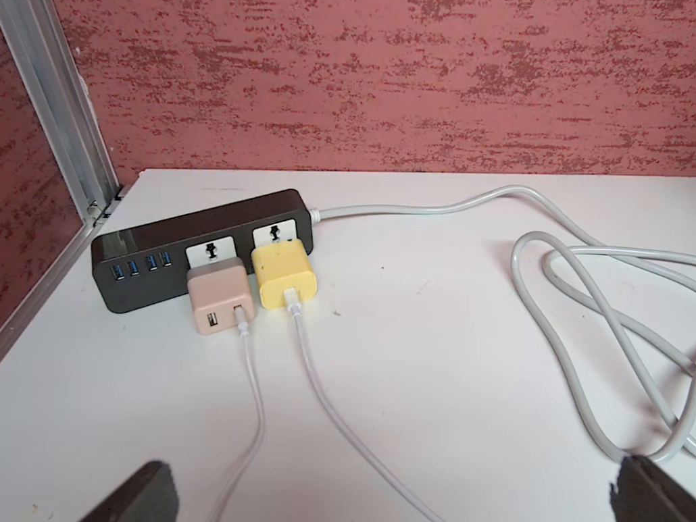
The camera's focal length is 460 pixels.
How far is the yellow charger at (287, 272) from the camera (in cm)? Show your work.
Real span ≈ 4.0 cm
Endpoints: (256, 280), (311, 266)
Apparent span = sqrt((311 - 256)^2 + (280 - 266)^2) = 57 px
Depth = focal length * real span / apparent span = 460 * 4.0 / 57 = 32.3 cm
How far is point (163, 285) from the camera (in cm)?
34.0
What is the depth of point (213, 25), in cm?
41.8
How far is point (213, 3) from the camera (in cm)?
40.8
